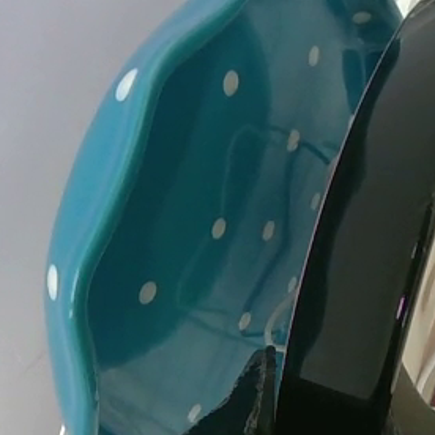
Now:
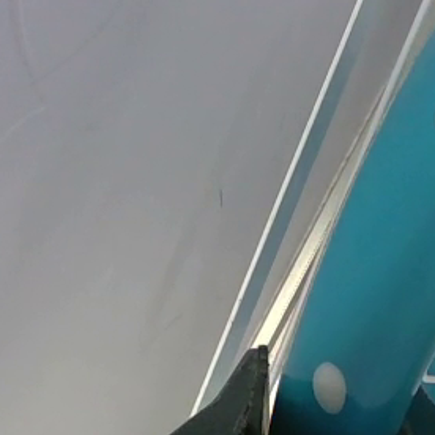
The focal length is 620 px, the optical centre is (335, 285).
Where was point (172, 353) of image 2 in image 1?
[52, 383]
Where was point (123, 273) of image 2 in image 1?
out of view
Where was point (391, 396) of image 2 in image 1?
moved
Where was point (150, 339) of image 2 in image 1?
[26, 370]
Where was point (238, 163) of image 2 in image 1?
hidden
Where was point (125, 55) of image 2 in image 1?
out of view
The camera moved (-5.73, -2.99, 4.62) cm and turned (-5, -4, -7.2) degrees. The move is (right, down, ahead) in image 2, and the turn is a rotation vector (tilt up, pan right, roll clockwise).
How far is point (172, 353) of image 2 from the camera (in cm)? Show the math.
In image 1: (52, 383)
Lens distortion: small
With the camera's turn undone = (52, 383) rotated by (5, 4, 7.2) degrees = (98, 294)
Disparity in x = 98 - 172 = -74 px
Pixels from centre = 98 - 335 = -237 px
Depth = (focal length * move right - pixels from centre * move ahead) / disparity = (620 * (-5.73) - (-237) * 4.62) / (-74) = (-3552.6 - (-1094.94)) / (-74) = -2457.66 / (-74) = 33.2 cm
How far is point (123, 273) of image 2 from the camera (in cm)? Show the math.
In image 1: out of view, so can't triangulate
Depth by eye: about 26.4 cm
